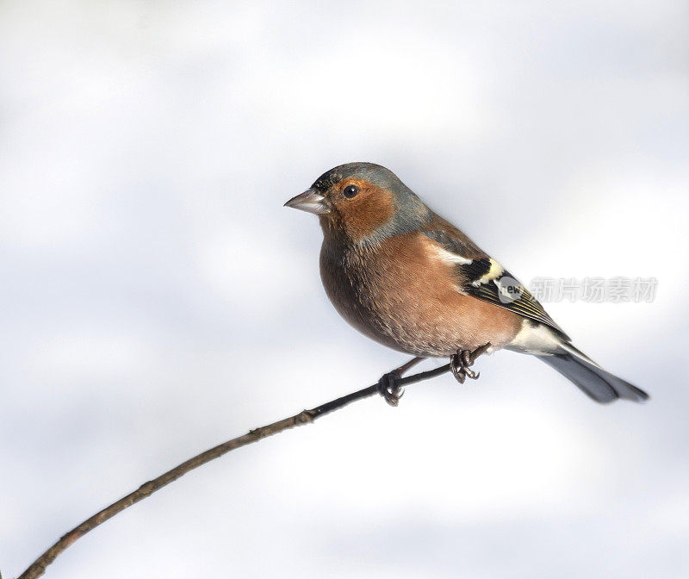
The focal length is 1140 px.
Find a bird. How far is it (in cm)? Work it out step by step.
Position in the image: (430, 283)
Edges: (298, 196), (644, 400)
Size in pixels = sqrt((644 - 298)**2 + (400 - 196)**2) = 402 px
Physical size ~ 14.0 cm
Distance = focal length * physical size / size in pixels = 1140 * 14.0 / 402 = 39.7 cm
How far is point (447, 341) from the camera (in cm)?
38.1
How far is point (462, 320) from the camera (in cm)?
38.8
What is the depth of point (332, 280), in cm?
39.1
